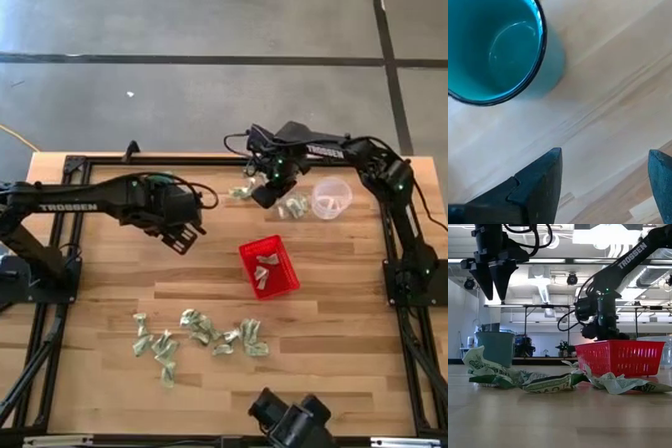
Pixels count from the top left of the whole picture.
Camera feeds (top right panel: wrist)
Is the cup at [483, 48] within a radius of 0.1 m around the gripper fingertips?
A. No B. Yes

A

